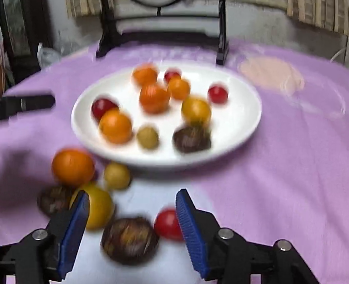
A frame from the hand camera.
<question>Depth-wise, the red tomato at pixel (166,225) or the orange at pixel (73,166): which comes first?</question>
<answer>red tomato</answer>
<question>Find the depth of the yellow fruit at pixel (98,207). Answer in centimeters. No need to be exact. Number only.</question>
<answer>15</answer>
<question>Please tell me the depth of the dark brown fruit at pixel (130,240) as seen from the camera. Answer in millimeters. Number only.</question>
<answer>135</answer>
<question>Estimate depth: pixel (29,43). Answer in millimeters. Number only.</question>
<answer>1168</answer>
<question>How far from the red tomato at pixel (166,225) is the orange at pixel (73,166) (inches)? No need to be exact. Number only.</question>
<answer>4</answer>
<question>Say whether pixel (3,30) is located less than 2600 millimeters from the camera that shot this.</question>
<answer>yes</answer>
